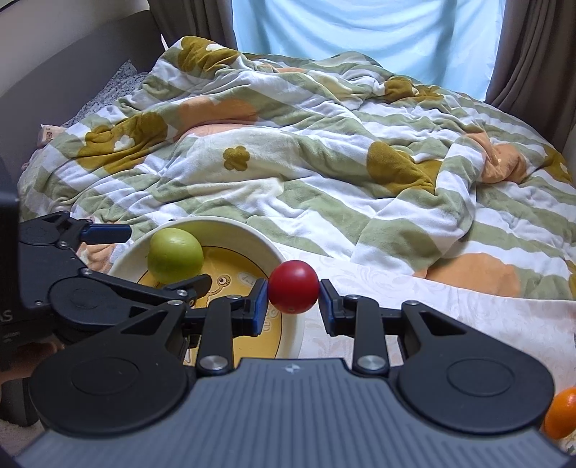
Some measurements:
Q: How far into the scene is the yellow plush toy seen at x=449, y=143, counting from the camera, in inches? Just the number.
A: Yellow plush toy not visible
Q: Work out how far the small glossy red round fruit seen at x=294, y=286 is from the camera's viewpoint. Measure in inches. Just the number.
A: 5
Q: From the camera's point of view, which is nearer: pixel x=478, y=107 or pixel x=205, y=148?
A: pixel x=205, y=148
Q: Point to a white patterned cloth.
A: x=489, y=315
